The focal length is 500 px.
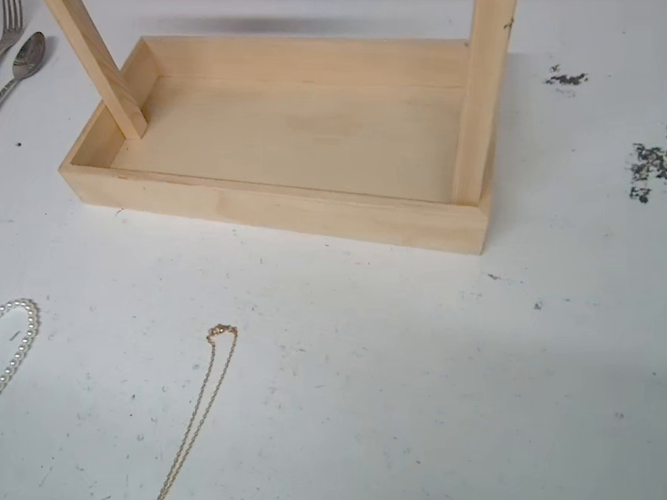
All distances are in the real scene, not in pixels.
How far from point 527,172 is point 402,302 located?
12.7cm

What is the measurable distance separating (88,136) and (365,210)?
22.7 centimetres

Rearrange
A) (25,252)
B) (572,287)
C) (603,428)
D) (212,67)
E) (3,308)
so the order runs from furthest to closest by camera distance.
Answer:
(212,67) > (25,252) > (3,308) > (572,287) > (603,428)

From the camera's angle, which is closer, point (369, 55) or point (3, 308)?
point (3, 308)

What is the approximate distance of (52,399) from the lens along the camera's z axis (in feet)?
0.99

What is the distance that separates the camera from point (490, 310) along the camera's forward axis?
1.006 ft

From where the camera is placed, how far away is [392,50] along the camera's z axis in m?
0.39

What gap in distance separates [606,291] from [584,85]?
0.17 meters

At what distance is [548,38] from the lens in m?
0.43

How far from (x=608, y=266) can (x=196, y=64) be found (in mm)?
349

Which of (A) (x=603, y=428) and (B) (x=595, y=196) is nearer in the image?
(A) (x=603, y=428)

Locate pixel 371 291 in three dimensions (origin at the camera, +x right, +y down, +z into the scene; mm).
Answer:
(22, 24, 322)

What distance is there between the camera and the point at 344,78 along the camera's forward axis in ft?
1.35

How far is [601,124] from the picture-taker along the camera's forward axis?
0.37 meters

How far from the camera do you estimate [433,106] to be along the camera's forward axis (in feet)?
1.31

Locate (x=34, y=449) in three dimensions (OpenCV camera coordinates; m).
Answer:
(-0.181, 0.112, 0.285)

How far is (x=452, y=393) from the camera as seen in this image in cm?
28.3

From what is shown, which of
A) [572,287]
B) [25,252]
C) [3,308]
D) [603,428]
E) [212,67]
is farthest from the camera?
[212,67]

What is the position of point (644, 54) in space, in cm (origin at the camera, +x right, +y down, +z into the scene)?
(23.1, -13.7, 40.7)

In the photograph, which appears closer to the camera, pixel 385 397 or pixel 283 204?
pixel 385 397

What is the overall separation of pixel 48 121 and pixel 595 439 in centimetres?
48.0

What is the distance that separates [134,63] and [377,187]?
23.7 cm

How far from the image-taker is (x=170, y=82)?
1.490ft
